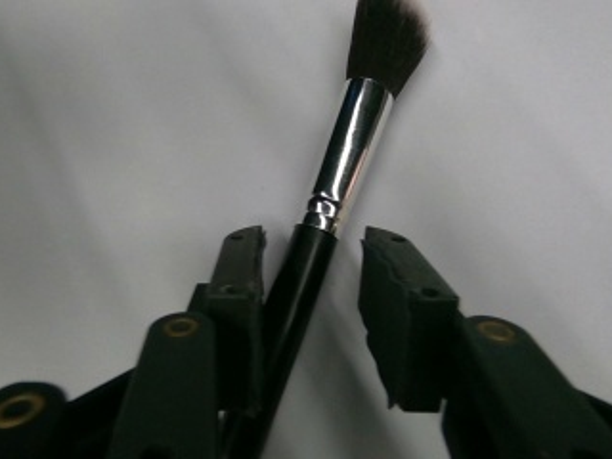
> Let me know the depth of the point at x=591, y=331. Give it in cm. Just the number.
11
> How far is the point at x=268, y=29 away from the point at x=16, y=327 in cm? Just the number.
12
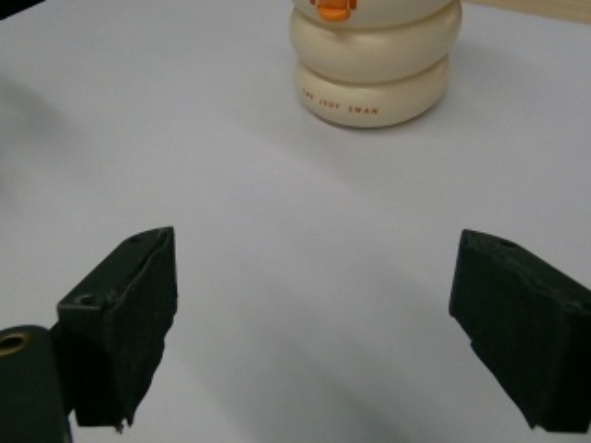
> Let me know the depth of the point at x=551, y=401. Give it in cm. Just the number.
7
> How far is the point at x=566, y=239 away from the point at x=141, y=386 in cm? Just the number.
20
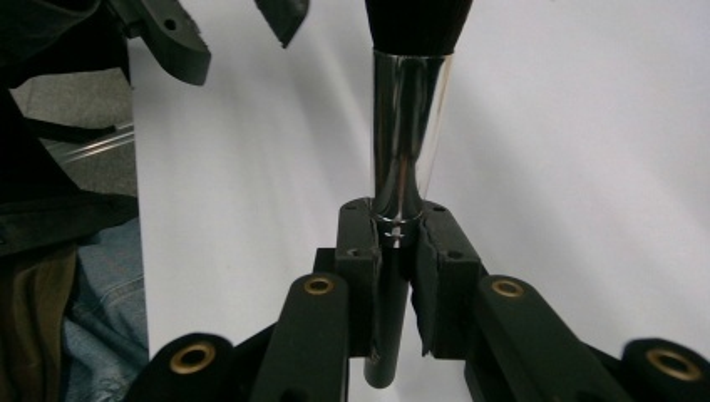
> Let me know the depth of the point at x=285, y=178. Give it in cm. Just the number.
21
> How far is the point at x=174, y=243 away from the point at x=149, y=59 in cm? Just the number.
17
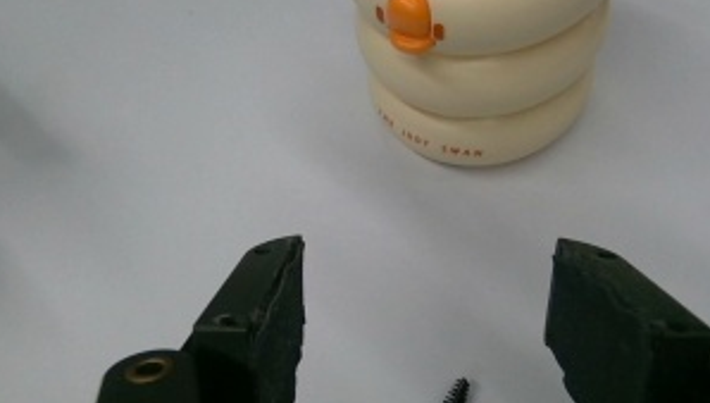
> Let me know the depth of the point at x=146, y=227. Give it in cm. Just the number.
26
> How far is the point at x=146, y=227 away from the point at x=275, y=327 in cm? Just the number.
20
